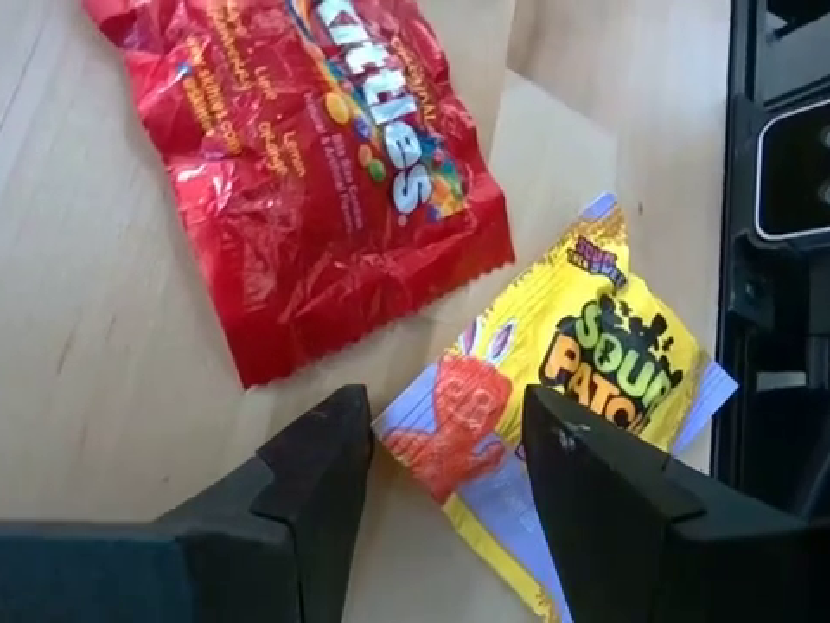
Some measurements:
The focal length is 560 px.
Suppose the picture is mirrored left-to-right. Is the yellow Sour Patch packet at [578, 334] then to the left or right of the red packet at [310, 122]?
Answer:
Left.
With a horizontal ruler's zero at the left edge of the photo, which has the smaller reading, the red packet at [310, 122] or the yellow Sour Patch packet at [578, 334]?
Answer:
The red packet.
